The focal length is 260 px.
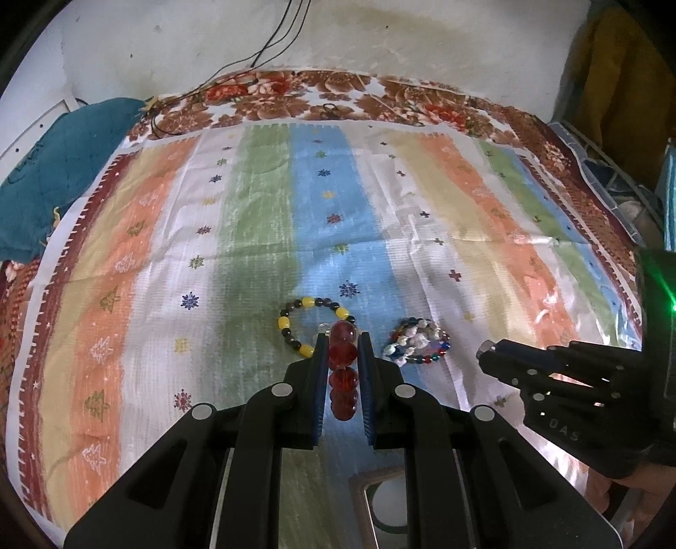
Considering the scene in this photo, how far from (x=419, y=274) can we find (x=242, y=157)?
1.247 ft

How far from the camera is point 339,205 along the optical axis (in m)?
0.378

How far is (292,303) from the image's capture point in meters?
0.281

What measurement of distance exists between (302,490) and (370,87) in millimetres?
920

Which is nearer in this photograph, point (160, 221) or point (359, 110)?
point (160, 221)

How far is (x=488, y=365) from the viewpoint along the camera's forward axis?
0.159 meters

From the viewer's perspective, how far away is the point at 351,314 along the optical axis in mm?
282

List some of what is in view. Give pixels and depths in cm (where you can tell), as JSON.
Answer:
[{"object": "red bead bracelet", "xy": [343, 372]}, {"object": "striped cloth", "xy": [253, 236], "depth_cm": 32.9}, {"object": "yellow-and-dark bead bracelet", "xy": [310, 325]}, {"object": "teal pillow", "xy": [46, 168]}, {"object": "floral bedspread", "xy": [338, 101], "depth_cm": 61.2}]

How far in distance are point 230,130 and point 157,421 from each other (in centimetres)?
58.8

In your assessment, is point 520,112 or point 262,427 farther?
point 520,112

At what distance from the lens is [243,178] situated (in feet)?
1.285

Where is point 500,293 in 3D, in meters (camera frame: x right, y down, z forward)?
(0.219, 0.020, 0.312)

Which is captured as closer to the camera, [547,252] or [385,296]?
[385,296]

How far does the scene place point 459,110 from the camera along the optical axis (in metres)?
0.677

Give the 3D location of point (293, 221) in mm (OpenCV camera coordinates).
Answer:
(-69, -80, 350)

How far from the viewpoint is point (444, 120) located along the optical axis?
25.08 inches

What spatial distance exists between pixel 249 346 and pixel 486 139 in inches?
33.20

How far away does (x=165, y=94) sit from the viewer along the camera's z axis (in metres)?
0.552
